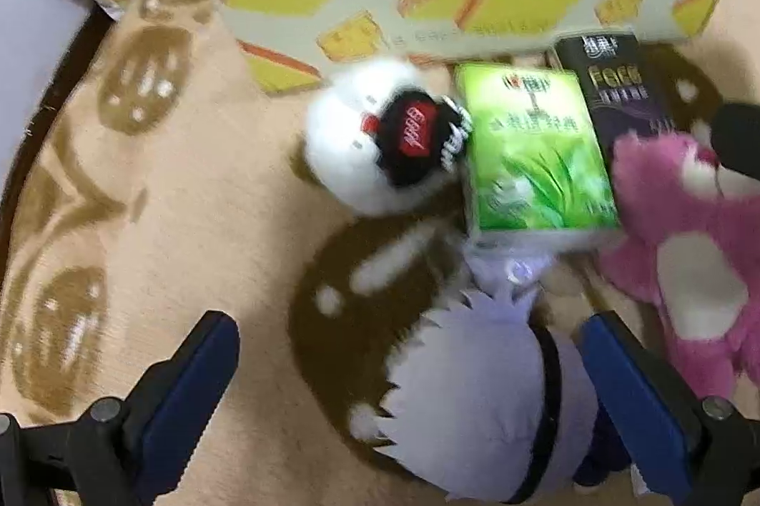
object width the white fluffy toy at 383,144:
0.06 meters.
